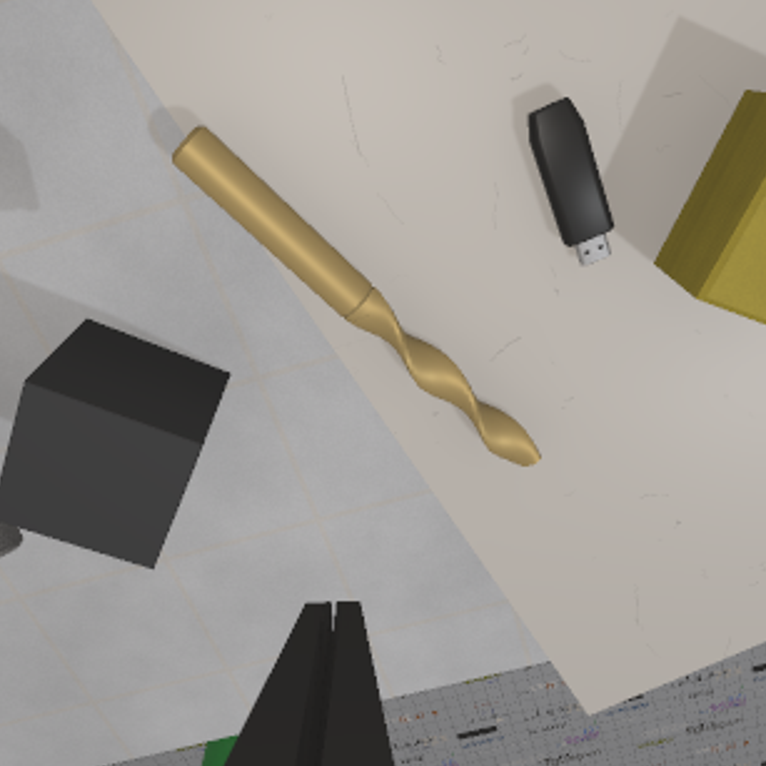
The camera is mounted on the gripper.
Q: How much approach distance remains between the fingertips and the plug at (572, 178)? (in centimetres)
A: 9.8 centimetres
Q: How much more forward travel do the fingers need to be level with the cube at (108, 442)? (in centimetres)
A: 6.2 centimetres
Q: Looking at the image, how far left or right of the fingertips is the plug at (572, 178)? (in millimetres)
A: Right by 53 millimetres
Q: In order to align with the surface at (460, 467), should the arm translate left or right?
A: Right
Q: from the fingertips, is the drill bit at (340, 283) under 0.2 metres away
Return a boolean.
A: True
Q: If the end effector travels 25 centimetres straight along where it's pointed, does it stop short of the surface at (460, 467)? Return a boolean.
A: False
